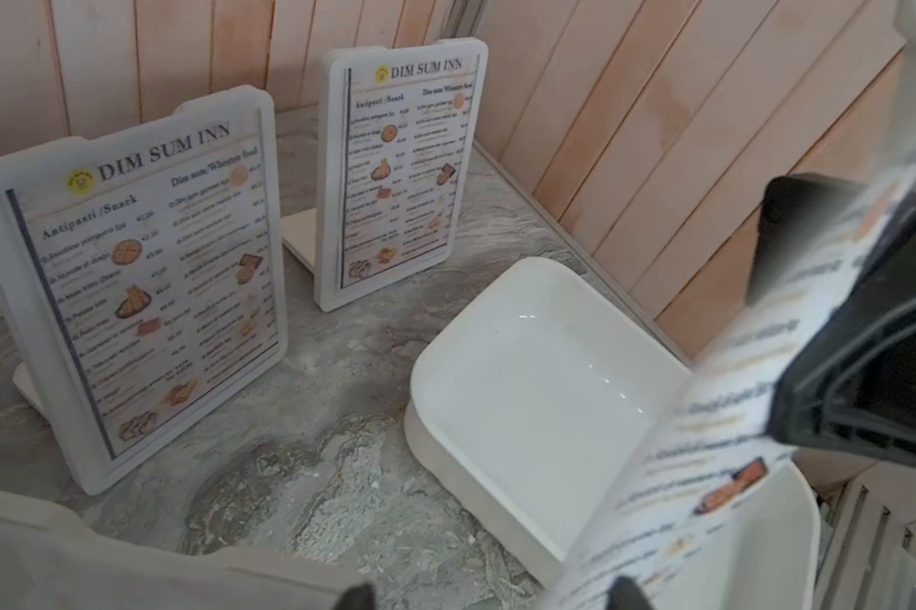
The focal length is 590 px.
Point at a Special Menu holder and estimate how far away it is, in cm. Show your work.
Location: (126, 230)
Endpoints: (13, 336), (280, 251)
Span in the image = sqrt((280 - 13)^2 + (336 - 251)^2) = 280 px
Actual span: about 16.1 cm
Depth = focal length * actual span / span in the image = 590 * 16.1 / 280 = 33.9 cm
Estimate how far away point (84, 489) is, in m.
0.370
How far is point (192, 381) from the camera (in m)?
0.411
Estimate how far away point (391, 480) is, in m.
0.466
